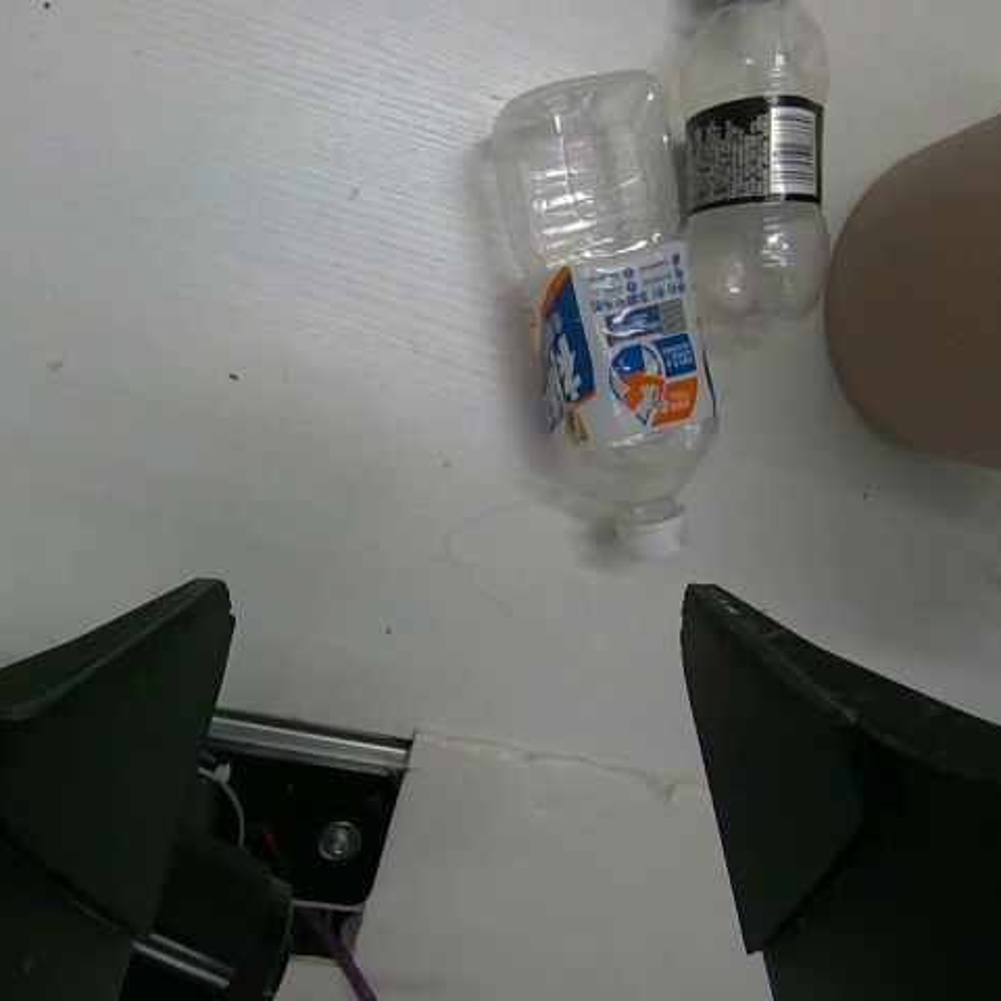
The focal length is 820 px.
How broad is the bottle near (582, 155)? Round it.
approximately 0.07 metres
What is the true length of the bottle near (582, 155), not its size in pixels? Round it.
approximately 0.19 metres
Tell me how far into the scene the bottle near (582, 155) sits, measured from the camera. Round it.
approximately 0.32 metres
